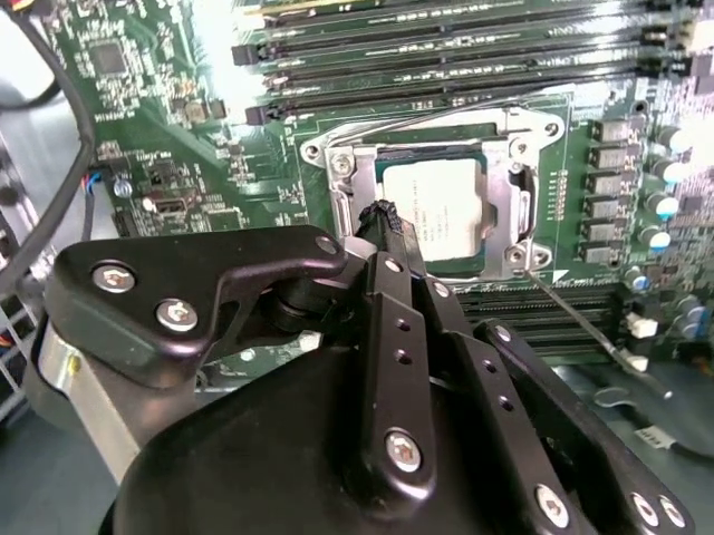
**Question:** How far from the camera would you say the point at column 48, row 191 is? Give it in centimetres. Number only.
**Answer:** 21.7

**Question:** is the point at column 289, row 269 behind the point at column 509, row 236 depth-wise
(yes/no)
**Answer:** no

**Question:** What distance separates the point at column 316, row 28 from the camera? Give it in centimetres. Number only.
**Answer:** 15.7

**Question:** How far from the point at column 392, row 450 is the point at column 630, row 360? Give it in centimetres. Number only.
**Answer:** 18.1

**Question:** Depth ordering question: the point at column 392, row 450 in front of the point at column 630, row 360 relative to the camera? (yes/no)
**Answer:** yes

